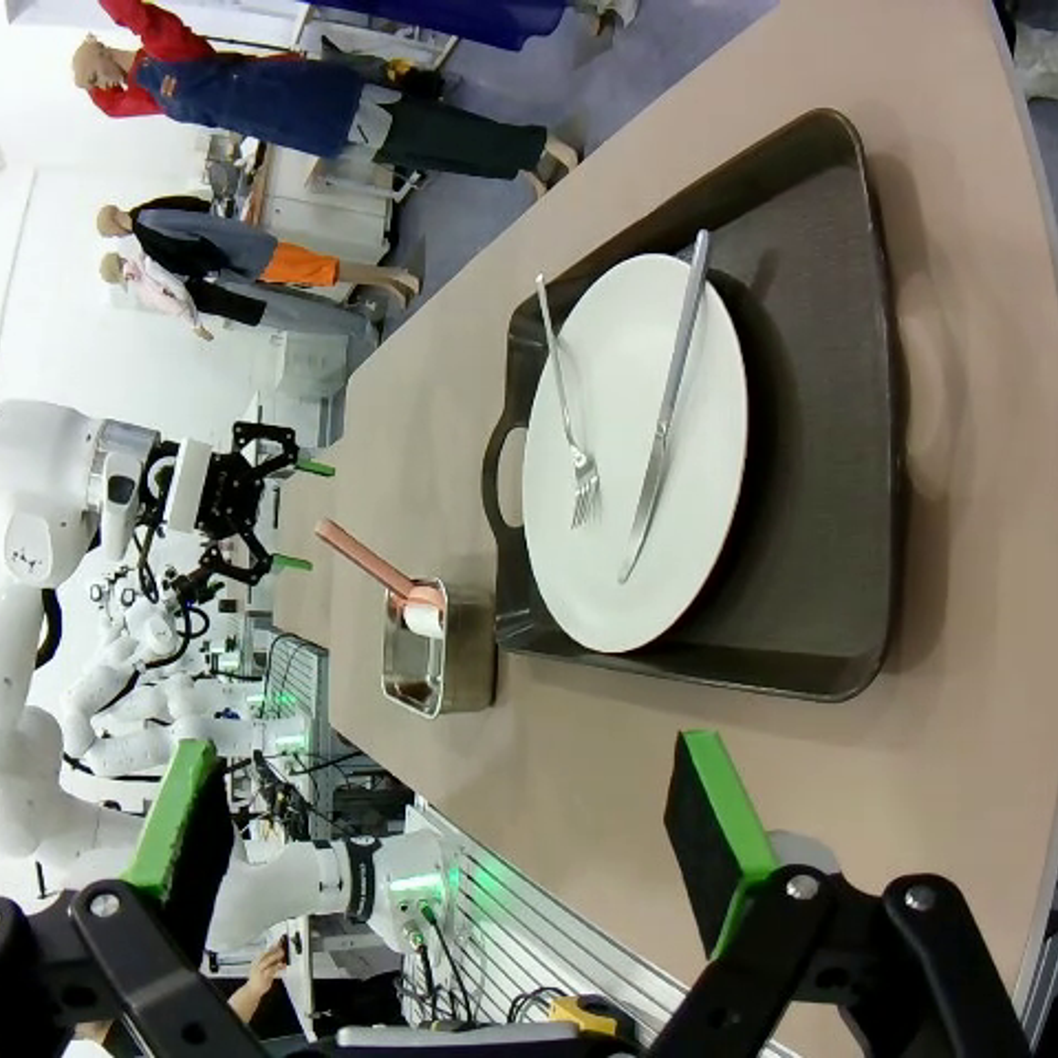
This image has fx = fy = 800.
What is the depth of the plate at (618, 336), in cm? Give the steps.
Physical size ≈ 25.6 cm
Opposite edges: (606, 652), (662, 257)
Apparent size = √((662 − 606)² + (652 − 257)²) = 399 px
Depth = focal length × physical size / apparent size = 800 × 25.6 / 399 = 51.3 cm
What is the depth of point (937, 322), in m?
0.306
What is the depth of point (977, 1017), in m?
0.065
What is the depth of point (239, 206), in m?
3.869
